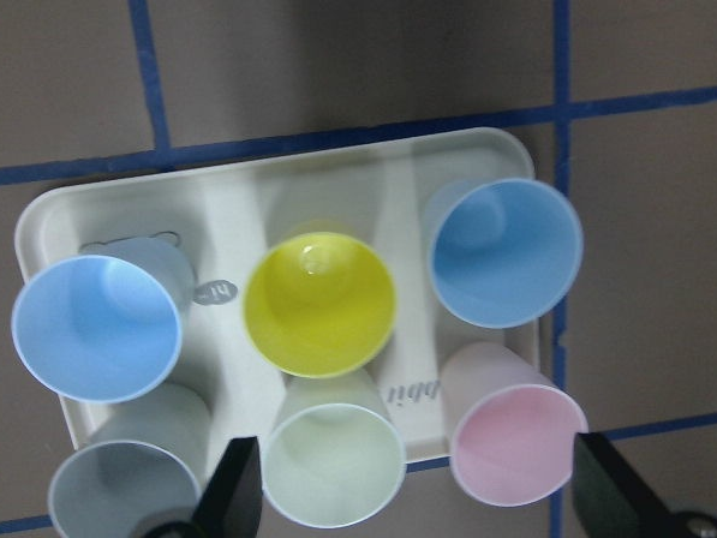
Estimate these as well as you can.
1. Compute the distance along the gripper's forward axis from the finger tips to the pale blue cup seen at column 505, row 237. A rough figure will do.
around 18 centimeters
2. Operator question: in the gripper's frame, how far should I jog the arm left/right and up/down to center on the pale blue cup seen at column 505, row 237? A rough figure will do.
right: 7 centimeters, up: 5 centimeters
